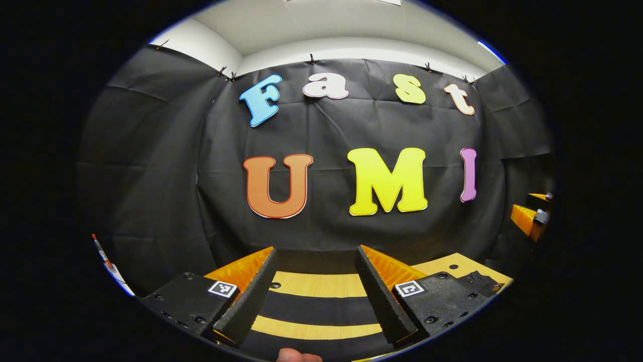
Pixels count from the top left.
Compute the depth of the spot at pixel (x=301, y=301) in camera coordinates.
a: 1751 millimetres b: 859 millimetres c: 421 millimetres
c
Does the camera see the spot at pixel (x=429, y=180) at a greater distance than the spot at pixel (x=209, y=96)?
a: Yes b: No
b
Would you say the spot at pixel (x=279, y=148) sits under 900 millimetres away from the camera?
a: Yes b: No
a
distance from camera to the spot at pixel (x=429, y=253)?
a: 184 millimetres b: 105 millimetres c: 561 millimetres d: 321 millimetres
c
